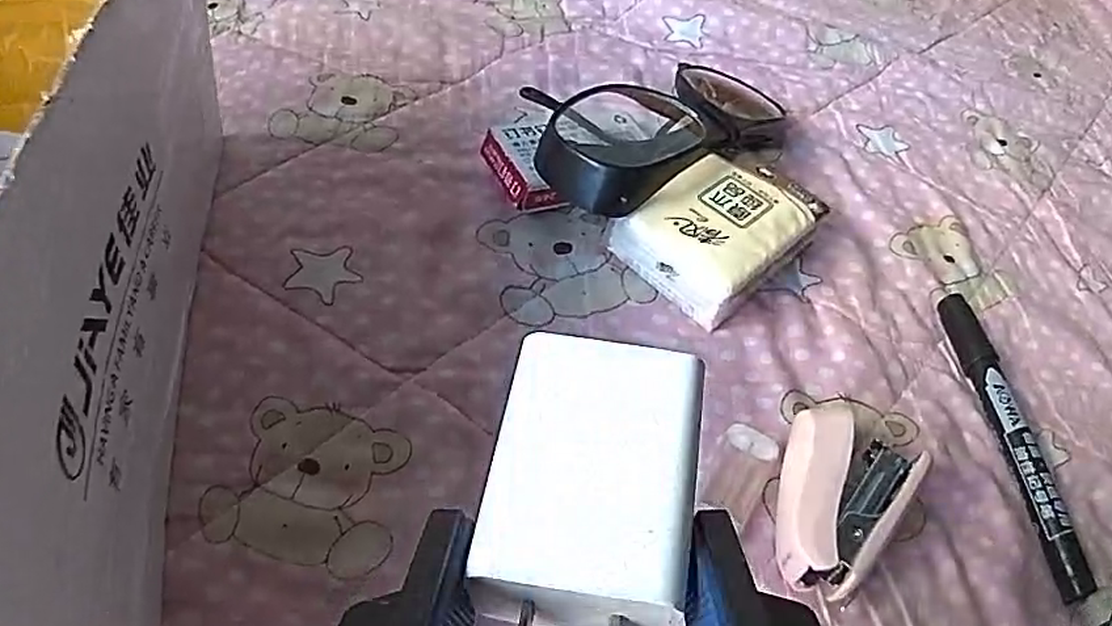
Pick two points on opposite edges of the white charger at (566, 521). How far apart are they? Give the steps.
Physical size ≈ 3.1 cm
Endpoints: (479, 515), (690, 531)
Size in pixels = √((690 − 479)² + (531 − 515)²) = 212 px
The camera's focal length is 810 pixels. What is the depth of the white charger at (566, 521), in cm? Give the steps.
Distance from the camera = focal length × physical size / size in pixels = 810 × 3.1 / 212 = 11.8 cm
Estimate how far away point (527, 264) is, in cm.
28.8
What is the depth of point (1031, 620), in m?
0.218
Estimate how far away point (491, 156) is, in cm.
30.5
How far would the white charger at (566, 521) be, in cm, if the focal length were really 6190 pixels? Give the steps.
Distance from the camera = focal length × physical size / size in pixels = 6190 × 3.1 / 212 = 90.5 cm
